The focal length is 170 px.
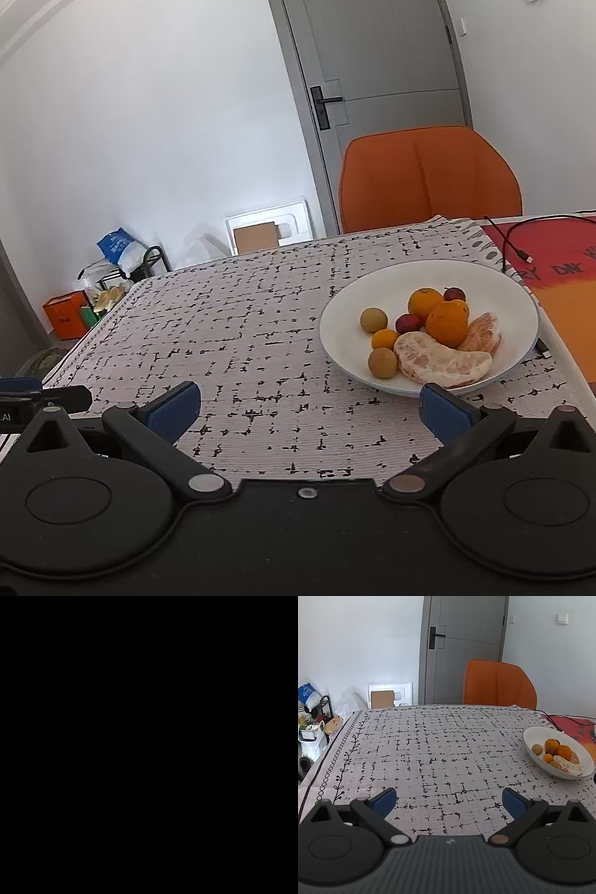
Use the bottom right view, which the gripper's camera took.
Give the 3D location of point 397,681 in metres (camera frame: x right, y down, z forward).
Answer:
(-0.517, -0.657, 1.624)

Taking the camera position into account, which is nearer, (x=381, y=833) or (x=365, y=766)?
(x=381, y=833)

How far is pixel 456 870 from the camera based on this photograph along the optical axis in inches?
1.69

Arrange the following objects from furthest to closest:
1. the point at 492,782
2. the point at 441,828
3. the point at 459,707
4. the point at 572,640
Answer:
the point at 572,640 → the point at 459,707 → the point at 492,782 → the point at 441,828

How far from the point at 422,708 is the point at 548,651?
1.145m

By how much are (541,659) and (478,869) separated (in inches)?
58.78

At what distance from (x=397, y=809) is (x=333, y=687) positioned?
183.3cm

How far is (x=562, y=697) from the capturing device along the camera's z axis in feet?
3.172

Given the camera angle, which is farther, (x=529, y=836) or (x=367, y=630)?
(x=367, y=630)

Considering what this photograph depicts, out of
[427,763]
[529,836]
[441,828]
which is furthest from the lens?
[427,763]

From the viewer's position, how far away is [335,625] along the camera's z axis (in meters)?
1.111

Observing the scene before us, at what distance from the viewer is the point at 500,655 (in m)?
1.654

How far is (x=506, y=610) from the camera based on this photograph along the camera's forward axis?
133.5 centimetres

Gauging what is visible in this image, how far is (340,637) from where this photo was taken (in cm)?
121.1

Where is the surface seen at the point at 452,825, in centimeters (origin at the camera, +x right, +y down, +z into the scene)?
(0.7, 11.2, 22.0)

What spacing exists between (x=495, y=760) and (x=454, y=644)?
5.141 feet

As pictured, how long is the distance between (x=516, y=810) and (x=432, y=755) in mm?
249

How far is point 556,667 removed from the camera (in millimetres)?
968

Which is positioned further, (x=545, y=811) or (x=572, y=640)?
(x=572, y=640)

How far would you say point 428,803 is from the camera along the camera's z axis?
9.87 inches

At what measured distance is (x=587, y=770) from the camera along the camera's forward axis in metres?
0.293

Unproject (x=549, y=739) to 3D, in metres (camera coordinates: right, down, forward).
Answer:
(0.260, -0.014, 0.379)

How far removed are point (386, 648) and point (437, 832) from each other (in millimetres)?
1715
